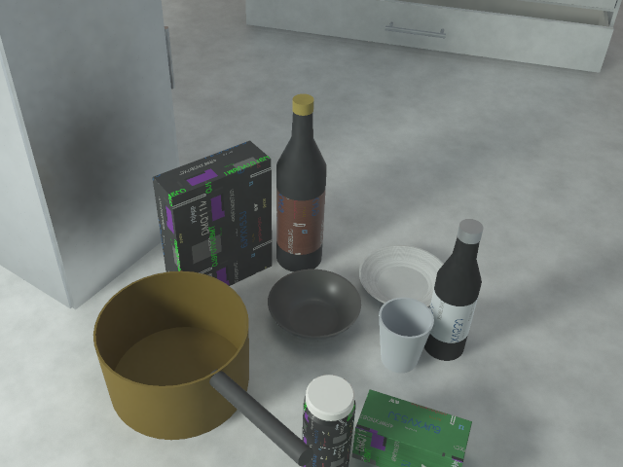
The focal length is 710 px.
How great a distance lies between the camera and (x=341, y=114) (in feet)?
5.034

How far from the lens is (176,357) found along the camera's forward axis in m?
1.021

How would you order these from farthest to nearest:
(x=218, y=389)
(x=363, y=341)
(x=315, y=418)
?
(x=363, y=341), (x=218, y=389), (x=315, y=418)

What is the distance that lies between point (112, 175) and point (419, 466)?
58.6cm

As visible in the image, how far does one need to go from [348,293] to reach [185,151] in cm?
51.1

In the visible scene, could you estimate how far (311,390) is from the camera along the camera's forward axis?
811mm

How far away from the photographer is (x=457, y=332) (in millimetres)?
998

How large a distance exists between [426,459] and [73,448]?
17.62 inches

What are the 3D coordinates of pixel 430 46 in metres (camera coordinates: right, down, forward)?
(0.289, -0.455, 1.743)

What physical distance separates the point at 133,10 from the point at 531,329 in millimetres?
736

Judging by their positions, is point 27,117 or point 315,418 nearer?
point 315,418

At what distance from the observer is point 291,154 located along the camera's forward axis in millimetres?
1036

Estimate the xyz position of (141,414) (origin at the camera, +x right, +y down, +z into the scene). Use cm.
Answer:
(-21.4, 22.9, 89.4)

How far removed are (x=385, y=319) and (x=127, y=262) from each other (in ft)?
1.426

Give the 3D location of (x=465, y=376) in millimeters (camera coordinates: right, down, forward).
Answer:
(219, 202, 1020)

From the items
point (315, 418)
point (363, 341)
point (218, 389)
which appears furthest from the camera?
point (363, 341)

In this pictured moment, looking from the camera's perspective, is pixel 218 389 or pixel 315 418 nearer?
pixel 315 418

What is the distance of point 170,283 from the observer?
100.6cm

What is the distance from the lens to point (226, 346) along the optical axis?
3.410ft

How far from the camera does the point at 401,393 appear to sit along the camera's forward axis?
993 millimetres

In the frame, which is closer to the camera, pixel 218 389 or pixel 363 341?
pixel 218 389

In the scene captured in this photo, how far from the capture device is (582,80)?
5.491ft

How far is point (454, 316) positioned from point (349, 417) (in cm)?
24.5
